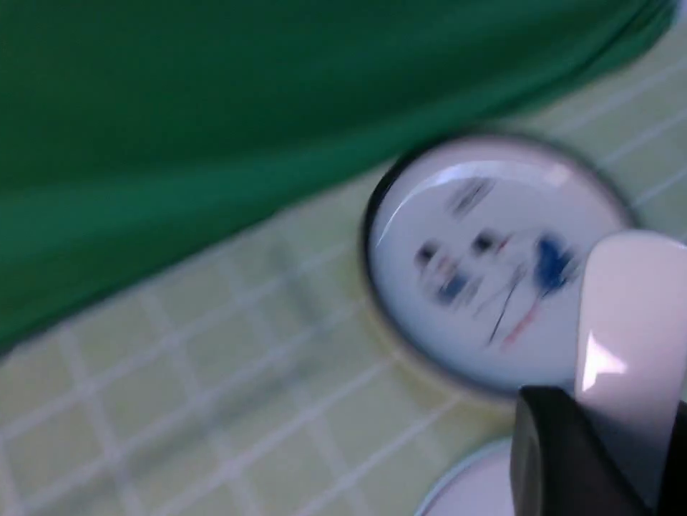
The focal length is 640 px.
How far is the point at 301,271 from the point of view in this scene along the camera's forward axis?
0.400 metres

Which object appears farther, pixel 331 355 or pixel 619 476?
pixel 331 355

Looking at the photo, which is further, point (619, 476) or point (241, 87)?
point (241, 87)

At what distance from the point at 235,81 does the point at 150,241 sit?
10.4cm

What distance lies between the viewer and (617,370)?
10.2 cm

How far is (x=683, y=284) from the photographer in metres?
0.102

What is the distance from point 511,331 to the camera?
0.387 m

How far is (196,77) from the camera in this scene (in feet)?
1.095

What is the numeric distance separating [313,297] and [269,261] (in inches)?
1.46

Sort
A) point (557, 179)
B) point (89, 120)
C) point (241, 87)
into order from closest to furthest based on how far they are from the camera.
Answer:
point (89, 120)
point (241, 87)
point (557, 179)

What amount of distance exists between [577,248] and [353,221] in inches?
5.84

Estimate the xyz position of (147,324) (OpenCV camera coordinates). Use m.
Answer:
(-0.112, 0.038, 0.372)

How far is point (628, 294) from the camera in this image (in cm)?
10.2

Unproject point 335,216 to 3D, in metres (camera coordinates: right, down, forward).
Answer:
(-0.005, -0.028, 0.424)

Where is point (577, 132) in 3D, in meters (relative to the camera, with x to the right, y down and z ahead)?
(0.177, -0.095, 0.487)

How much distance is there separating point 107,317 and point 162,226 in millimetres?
60

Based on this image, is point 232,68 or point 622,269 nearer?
point 622,269

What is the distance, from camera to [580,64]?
1.660 feet

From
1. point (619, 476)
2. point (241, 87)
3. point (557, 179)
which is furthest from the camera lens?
point (557, 179)

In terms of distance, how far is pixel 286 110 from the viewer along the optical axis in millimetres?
383

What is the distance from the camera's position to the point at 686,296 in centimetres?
10.2

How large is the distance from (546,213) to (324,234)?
0.152m

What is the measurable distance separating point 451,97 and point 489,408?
0.219 m
